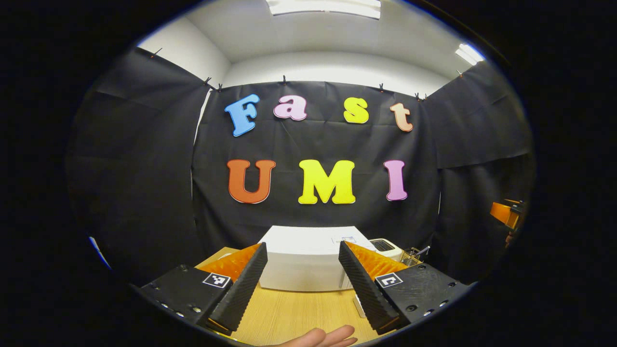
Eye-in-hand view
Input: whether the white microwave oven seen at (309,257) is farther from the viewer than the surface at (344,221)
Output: no
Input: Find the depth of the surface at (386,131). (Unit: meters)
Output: 0.877 m
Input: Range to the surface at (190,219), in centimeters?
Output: 79.2 cm
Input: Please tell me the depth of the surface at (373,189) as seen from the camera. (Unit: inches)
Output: 33.0 in
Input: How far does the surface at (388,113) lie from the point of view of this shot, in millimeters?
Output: 900 mm
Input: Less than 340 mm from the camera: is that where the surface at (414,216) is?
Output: no
